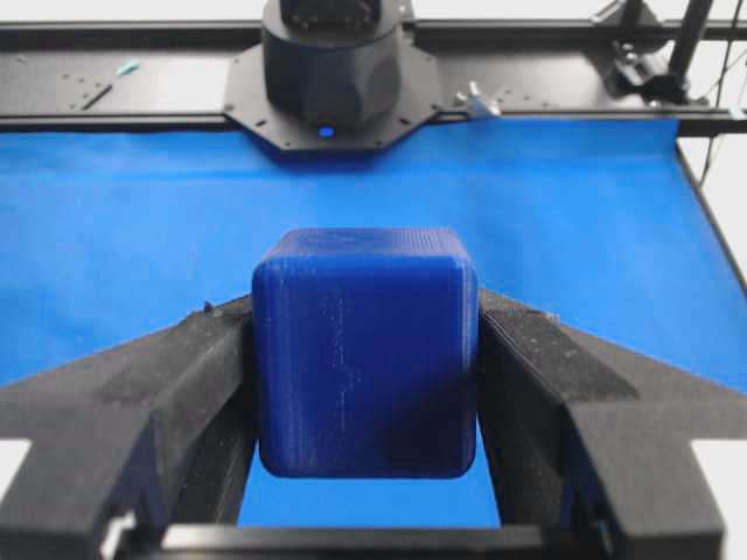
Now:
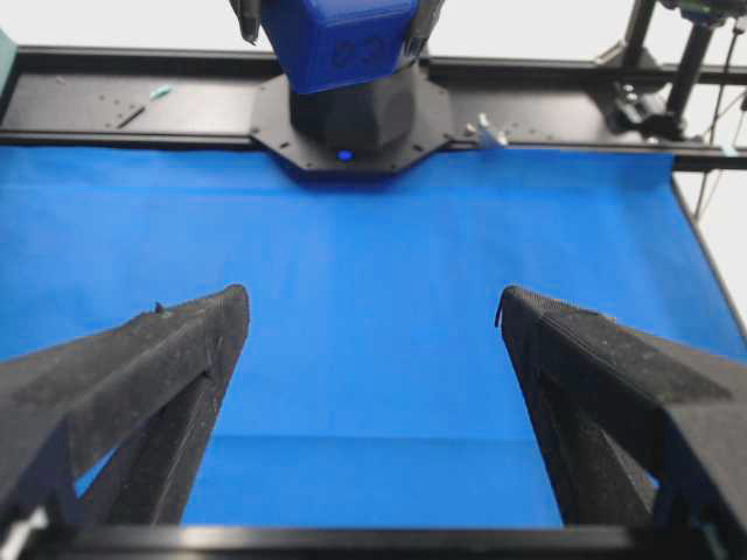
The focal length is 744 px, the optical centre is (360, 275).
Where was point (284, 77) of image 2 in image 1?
[259, 47]
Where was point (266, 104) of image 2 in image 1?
[241, 78]
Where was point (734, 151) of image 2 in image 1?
[742, 113]
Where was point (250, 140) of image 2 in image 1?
[224, 119]
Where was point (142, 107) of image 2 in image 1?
[109, 86]
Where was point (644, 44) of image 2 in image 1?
[644, 1]
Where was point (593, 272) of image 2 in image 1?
[593, 252]
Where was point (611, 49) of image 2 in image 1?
[608, 6]
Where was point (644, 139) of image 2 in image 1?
[646, 103]
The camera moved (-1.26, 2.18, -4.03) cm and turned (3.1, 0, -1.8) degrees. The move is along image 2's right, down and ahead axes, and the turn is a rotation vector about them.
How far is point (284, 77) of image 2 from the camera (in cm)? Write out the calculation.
Same point in image 1: (259, 47)
Lens distortion: small
Corrected for the turn = (259, 47) rotated by (-3.1, 0, 1.8) degrees = (267, 87)
Shift in x = 267 - 284 = -17 px
Pixels from centre = 267 - 360 = -93 px
Depth = (focal length × move right - pixels from centre × move ahead) / shift = (744 × (-1.26) - (-93) × (-4.03)) / (-17) = (-937.44 - 374.79) / (-17) = -1312.23 / (-17) = 77.2 cm
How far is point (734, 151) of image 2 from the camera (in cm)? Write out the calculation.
Same point in image 1: (742, 113)
Lens distortion: small
Corrected for the turn = (742, 113) rotated by (-3.1, 0, 1.8) degrees = (742, 167)
Shift in y = 167 - 151 = 16 px
Pixels from centre = 167 - 275 = -108 px
Depth = (focal length × move down - pixels from centre × move ahead) / shift = (744 × 2.18 - (-108) × (-4.03)) / 16 = (1621.92 - 435.24) / 16 = 1186.68 / 16 = 74.2 cm
